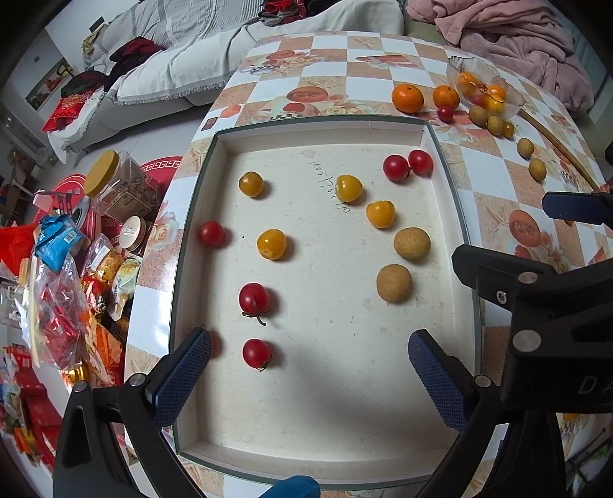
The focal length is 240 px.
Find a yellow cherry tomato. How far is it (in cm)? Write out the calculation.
Position in the image: (271, 243)
Edge pixels: (271, 228), (271, 259)
Size in pixels = 259 - 228 = 31 px
Actual size ≈ 2.2 cm
Depth = focal length × actual size / size in pixels = 240 × 2.2 / 31 = 17.0 cm
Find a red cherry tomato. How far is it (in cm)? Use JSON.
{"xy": [256, 351], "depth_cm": 14.7}
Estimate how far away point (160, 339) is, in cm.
17.9
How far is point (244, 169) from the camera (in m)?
0.22
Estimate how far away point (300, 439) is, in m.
0.14
